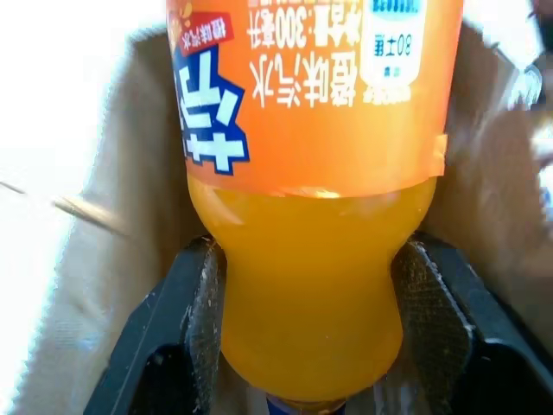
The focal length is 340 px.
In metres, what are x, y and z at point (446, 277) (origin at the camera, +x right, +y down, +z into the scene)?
(0.034, 0.014, 0.067)

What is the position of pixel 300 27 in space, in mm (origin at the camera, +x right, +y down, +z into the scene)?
(5, -30, 56)

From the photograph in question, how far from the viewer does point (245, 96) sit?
6.1 centimetres

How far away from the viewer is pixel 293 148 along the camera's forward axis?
6.1cm

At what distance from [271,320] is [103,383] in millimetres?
43

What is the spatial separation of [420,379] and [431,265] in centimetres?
2.8

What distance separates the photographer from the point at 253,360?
0.327 feet

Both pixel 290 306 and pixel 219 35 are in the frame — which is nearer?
pixel 219 35

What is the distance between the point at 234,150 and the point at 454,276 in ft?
0.16

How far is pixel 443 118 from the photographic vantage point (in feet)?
0.23

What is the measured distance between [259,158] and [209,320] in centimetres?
3.7

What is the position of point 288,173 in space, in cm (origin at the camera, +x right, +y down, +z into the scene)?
(0.3, -0.6, 6.3)

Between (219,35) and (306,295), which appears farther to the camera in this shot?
(306,295)

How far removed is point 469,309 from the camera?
6.1 centimetres

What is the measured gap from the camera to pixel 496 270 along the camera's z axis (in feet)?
0.24

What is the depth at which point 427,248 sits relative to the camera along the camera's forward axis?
7.5cm

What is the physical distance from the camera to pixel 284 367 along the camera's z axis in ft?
0.32

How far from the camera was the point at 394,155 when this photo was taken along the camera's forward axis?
6.4cm
